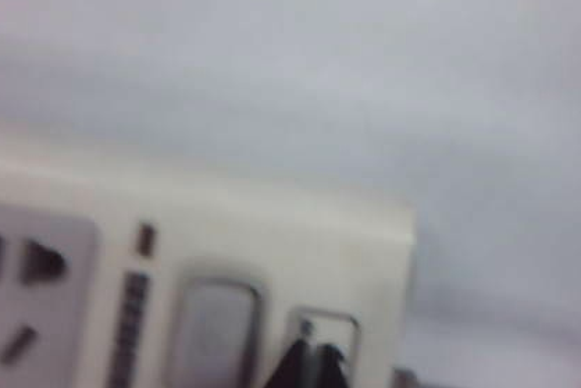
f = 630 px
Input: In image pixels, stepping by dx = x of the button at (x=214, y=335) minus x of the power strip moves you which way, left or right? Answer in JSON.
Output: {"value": "right"}
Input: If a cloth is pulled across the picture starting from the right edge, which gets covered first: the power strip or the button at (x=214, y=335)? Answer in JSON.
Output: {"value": "the button"}
